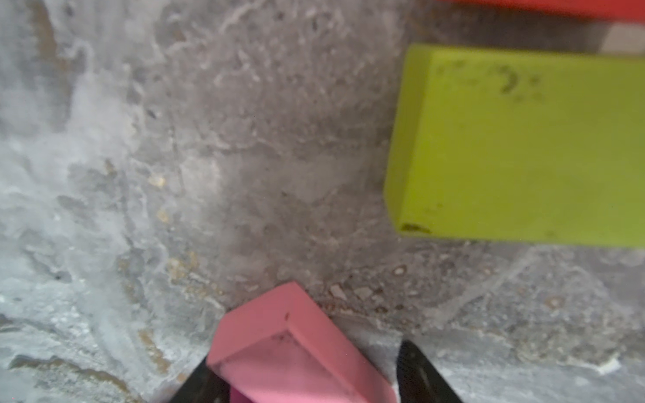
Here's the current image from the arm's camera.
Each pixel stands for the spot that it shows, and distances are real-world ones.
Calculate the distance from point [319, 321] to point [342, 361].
0.013 m

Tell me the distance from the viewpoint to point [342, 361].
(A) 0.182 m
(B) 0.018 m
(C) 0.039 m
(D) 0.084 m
(D)

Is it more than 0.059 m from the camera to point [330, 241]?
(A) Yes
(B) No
(A)

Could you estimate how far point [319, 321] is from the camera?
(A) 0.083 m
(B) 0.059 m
(A)

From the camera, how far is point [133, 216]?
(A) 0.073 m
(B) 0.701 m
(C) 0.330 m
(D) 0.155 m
(A)

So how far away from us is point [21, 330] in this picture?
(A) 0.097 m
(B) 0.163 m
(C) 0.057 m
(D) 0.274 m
(A)

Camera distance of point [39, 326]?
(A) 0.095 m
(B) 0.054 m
(A)

